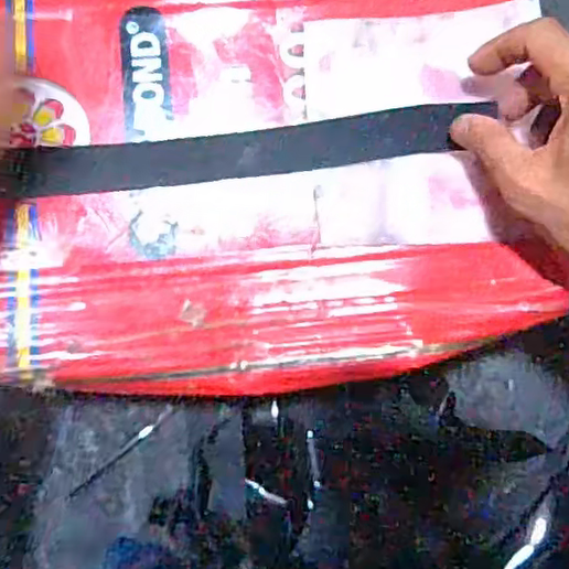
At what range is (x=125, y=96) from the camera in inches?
14.85

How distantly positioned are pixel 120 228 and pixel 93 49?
4.04 inches

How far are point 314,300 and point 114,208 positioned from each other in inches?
4.70

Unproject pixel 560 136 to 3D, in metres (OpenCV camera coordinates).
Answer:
(0.122, -0.065, 0.284)

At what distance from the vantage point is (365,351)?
0.372 m

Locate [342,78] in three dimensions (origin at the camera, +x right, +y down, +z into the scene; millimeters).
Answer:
(33, -119, 376)

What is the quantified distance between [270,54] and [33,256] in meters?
0.168

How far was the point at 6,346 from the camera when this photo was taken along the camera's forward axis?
35.6 cm

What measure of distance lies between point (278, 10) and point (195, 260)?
0.495 feet

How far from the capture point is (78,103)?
1.225ft

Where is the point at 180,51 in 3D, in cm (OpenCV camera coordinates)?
(-6.0, -13.3, 37.6)

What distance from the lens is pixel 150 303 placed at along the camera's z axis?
0.370 meters

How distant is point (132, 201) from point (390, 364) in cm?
16.6

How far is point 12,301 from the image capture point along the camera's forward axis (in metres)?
0.356

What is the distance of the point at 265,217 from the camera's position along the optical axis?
0.380 m

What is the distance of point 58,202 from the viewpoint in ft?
1.197

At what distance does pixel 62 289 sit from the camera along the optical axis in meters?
0.362

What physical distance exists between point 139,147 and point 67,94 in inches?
1.90
